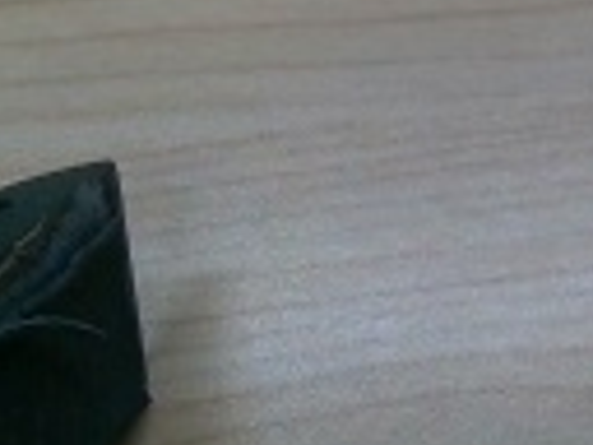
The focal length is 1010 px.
Query: Roughly how far is point (233, 326) from point (525, 308) in the actual scene? (Unit: cm)
Result: Around 3.0 centimeters.
Query: Would you say point (321, 90) sits under 20 centimeters away from the camera?
Result: yes
Query: Depth of point (433, 414) from the viewer? (Unit: cm)
Result: Roughly 10.0 centimeters.
Query: How far does the camera sit from point (474, 81)? (Unit: cm)
Result: It's 11.3 centimeters away.
Query: In this picture, how far from the camera is point (289, 387)? (Unit: cm)
Result: 10.5 centimeters.
Query: Measure how far point (335, 322) and point (474, 81) are from each other. (Unit: cm)
Result: Around 3.2 centimeters.
